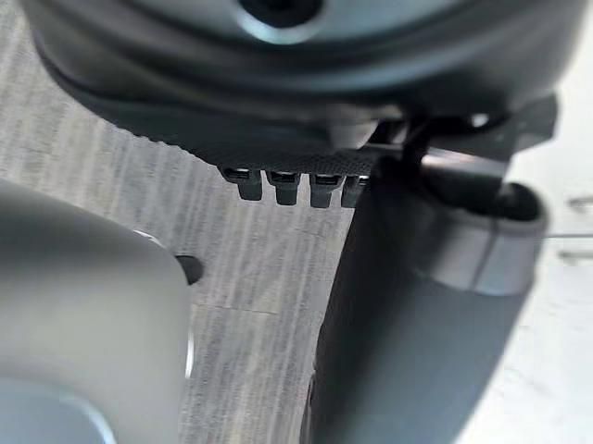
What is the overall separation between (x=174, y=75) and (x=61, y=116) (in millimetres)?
696

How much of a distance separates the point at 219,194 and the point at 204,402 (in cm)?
47.3

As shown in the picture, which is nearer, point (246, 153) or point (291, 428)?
point (246, 153)

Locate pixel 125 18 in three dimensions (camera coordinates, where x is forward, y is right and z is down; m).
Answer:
(0.040, -0.027, -0.032)

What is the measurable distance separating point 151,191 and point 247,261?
9.99 inches

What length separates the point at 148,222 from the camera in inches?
22.96

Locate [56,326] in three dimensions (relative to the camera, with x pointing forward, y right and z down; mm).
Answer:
(134, -123, 44)

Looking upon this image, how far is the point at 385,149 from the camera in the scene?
57 mm

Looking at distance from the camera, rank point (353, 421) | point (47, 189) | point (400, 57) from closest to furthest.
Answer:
point (400, 57)
point (353, 421)
point (47, 189)

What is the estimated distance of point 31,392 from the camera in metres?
0.119

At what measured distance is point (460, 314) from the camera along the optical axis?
0.153 feet

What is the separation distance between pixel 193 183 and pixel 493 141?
64.1cm

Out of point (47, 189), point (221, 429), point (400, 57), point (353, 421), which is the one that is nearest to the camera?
point (400, 57)

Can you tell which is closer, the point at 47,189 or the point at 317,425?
the point at 317,425

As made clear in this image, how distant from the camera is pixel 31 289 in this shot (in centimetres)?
12.8

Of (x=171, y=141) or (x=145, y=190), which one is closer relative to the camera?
(x=171, y=141)

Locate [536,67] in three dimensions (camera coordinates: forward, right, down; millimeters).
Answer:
(43, 35, -26)

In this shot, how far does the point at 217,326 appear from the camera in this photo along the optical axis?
63.6 cm

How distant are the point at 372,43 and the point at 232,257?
64.0 centimetres

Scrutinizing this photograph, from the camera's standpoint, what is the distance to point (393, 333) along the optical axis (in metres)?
0.051

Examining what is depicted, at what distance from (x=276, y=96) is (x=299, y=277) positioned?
67.1 cm

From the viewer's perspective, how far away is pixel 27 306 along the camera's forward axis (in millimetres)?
124

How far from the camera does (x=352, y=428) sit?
6.3 cm
